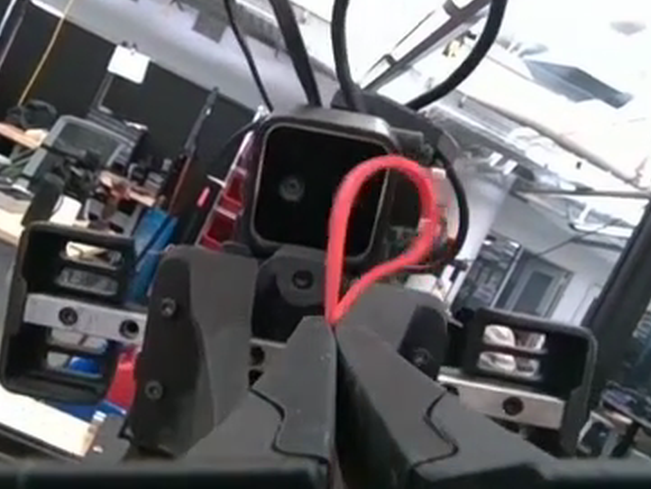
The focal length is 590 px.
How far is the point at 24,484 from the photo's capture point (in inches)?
1.31

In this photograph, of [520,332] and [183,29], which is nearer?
[520,332]

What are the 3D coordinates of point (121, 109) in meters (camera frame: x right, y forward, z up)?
(-1.582, 4.412, 1.048)

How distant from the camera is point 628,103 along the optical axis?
4.314 metres

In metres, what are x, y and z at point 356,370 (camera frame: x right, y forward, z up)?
(0.004, 0.082, -0.018)

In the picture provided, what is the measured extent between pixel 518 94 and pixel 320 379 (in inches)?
185.39

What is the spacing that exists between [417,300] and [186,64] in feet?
15.574

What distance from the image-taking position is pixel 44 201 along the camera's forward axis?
1788 mm

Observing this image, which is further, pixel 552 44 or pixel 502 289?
pixel 502 289

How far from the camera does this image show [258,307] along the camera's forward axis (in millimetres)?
183

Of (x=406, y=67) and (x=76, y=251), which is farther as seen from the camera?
(x=406, y=67)

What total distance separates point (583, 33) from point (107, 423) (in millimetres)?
4017

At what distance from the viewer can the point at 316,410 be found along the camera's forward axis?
7.0 cm

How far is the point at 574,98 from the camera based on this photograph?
4.400 meters

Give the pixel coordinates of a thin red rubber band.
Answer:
[392, 163]

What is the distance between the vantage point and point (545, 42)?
4083 millimetres

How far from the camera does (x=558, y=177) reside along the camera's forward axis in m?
4.705

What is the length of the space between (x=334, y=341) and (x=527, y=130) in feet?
16.302
